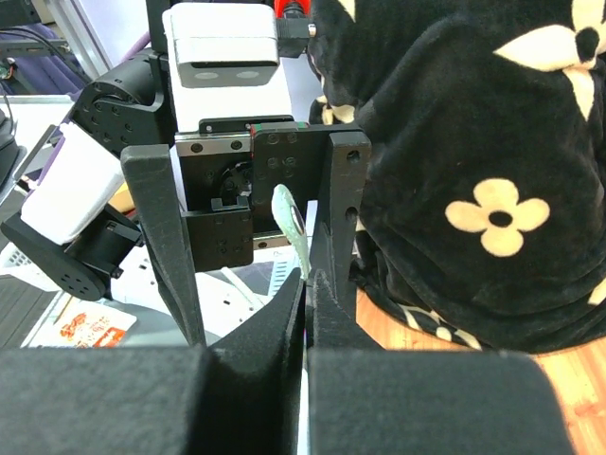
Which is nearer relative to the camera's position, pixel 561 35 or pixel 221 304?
pixel 561 35

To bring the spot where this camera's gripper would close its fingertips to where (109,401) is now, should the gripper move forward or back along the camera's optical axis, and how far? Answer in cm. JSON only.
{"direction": "back", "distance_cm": 11.7}

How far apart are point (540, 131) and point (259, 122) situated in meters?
0.316

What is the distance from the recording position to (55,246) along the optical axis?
16.91 inches

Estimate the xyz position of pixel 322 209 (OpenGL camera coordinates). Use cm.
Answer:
(1.1, 1.0, -23.1)

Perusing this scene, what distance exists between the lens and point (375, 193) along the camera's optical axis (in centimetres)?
53.6

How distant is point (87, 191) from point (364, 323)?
430 millimetres

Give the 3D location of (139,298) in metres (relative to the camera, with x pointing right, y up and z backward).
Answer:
(-0.185, -0.080, -0.472)

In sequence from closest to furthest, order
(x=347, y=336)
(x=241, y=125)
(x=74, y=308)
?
(x=347, y=336) < (x=241, y=125) < (x=74, y=308)

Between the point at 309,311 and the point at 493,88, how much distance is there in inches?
13.89

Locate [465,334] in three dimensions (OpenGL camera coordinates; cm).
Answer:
(22.7, -14.9, -55.8)

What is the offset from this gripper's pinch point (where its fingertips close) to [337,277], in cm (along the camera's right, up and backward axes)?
(1.7, -0.9, -7.5)

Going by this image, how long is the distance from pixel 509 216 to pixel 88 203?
431 millimetres

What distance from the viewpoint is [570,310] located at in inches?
19.85

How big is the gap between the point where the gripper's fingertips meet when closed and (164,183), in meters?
0.085

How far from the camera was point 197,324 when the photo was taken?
0.208 m

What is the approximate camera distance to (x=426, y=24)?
35.5 centimetres

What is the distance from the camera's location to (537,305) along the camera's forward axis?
49.8cm

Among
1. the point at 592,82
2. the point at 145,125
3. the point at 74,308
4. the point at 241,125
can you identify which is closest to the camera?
the point at 241,125

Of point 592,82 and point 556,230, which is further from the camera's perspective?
point 556,230

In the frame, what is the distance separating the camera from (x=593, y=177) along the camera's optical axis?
436mm

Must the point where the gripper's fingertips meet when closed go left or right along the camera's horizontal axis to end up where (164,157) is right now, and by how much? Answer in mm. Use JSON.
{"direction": "left", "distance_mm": 64}

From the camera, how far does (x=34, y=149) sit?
1.580ft

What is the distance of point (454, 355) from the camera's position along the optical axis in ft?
0.108

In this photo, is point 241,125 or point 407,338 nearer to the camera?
point 241,125

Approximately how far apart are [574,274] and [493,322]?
0.115m

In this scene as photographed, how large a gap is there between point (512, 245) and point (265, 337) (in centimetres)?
45.1
